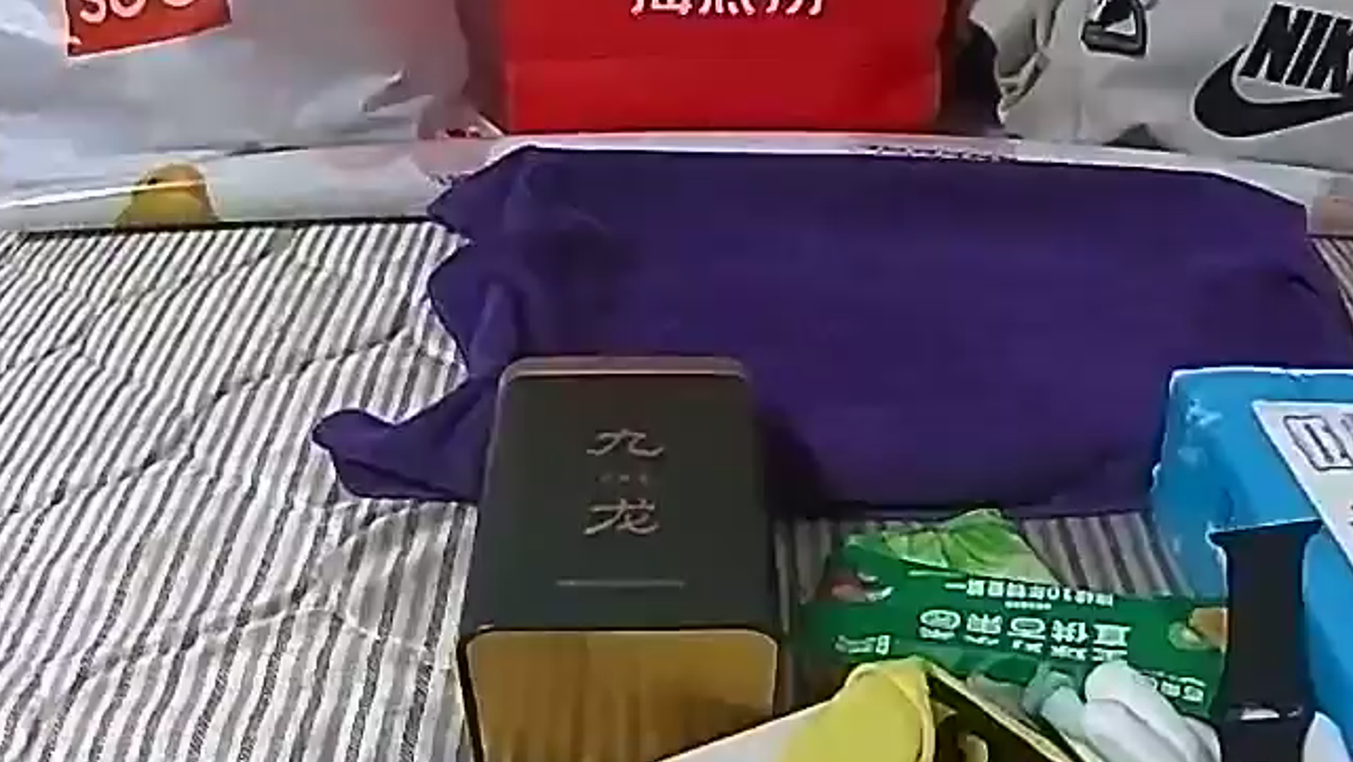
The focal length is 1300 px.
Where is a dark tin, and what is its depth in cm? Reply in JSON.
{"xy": [615, 566], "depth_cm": 32.1}
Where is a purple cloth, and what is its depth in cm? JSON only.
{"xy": [923, 302], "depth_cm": 54.6}
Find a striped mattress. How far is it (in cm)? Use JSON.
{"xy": [180, 703], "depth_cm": 35.8}
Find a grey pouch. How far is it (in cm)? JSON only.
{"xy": [1261, 5], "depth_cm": 60.8}
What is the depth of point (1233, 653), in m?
0.334
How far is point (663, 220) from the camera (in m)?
0.574
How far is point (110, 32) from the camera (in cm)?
51.8
